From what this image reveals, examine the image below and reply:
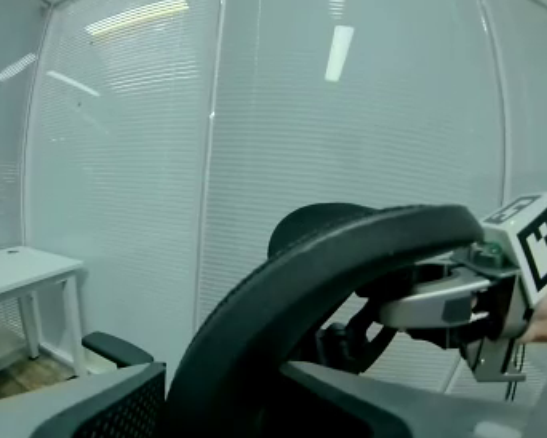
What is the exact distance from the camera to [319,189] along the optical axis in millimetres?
899

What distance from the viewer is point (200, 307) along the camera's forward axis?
94.8cm

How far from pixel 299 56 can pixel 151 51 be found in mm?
652

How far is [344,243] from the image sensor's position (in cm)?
7.7

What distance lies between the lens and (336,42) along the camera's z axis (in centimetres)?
86.9

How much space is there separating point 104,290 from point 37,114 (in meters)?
1.130

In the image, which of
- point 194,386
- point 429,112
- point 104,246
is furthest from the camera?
point 104,246

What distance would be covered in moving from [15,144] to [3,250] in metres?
0.638

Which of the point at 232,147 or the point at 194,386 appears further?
the point at 232,147

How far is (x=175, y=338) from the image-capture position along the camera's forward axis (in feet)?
3.151

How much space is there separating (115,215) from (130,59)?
0.746m

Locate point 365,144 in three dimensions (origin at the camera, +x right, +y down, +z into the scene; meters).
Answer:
(0.338, -0.272, 0.881)

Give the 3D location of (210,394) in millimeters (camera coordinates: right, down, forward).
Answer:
(-19, 60, 67)

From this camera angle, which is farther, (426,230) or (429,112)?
(429,112)

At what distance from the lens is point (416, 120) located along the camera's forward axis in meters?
0.863

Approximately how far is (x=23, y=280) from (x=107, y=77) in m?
1.002

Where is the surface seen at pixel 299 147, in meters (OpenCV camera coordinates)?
(0.100, -0.262, 0.897)

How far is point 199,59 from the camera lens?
2.954ft

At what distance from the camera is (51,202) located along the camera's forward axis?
0.968 m

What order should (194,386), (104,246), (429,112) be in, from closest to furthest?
(194,386) → (429,112) → (104,246)

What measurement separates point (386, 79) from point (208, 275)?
1.041 meters

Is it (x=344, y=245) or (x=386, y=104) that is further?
(x=386, y=104)

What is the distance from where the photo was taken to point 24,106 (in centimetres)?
92.7
